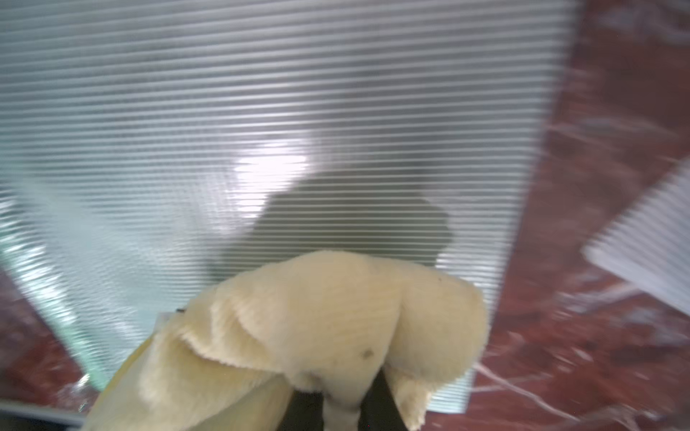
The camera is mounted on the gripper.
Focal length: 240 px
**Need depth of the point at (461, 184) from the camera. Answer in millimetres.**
89 mm

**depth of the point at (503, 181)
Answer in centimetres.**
8.8 cm

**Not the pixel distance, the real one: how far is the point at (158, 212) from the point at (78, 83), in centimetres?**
5.0 cm

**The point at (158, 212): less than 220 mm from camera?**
yes

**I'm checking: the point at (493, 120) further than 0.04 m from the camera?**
yes

